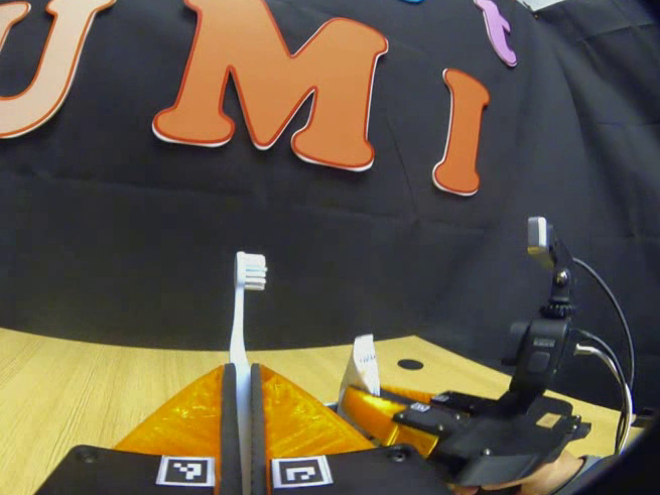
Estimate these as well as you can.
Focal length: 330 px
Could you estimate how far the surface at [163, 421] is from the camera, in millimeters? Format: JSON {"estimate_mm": 80}
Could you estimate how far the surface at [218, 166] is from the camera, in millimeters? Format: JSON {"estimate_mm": 448}
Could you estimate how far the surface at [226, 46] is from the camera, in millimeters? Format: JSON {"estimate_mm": 396}
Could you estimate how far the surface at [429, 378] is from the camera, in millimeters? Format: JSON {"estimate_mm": 508}
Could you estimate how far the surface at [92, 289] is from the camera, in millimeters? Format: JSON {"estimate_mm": 390}
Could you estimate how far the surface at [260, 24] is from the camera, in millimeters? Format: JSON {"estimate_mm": 412}
